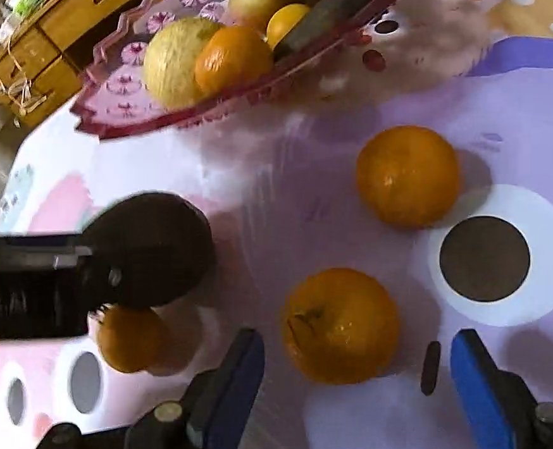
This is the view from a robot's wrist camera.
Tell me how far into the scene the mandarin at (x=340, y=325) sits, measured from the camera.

0.126 meters.

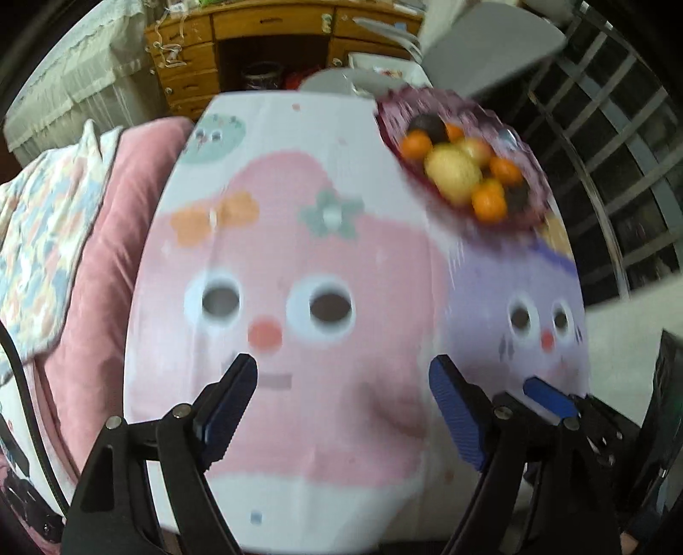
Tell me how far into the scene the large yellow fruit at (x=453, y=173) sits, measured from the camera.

0.247 meters.

